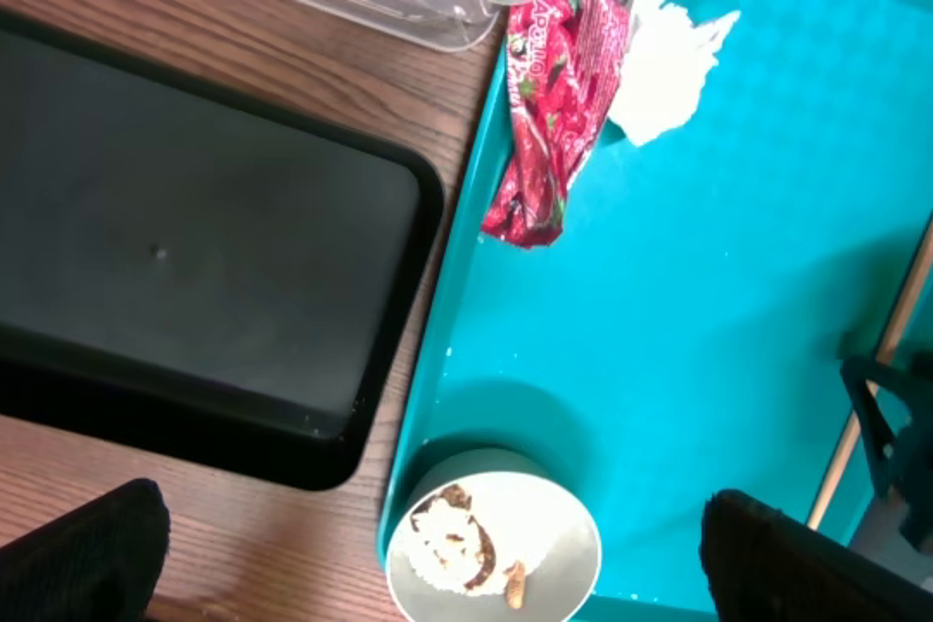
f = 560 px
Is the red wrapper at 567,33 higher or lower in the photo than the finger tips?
Higher.
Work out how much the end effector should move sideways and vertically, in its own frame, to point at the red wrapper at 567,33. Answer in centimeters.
Right: 5.9 centimeters; up: 7.4 centimeters.
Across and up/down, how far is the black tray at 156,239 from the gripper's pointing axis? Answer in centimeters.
Left: 14.8 centimeters; down: 2.3 centimeters.
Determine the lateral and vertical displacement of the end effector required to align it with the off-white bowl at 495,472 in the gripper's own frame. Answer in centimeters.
Right: 3.2 centimeters; down: 14.2 centimeters.
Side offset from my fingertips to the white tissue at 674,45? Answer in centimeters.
Right: 10.7 centimeters.
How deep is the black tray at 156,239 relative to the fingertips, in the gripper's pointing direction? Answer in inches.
8.3 inches.
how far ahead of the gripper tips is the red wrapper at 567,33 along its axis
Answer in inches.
8.4 inches.
